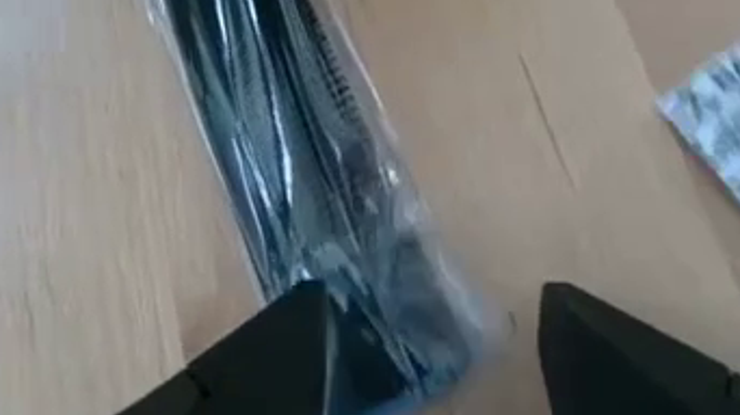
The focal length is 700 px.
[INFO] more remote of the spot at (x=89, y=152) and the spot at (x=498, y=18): spot at (x=89, y=152)
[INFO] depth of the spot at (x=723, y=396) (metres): 0.07
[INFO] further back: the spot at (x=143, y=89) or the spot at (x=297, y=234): spot at (x=143, y=89)
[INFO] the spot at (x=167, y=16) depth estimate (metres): 0.15
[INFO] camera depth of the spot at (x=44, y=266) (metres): 0.15
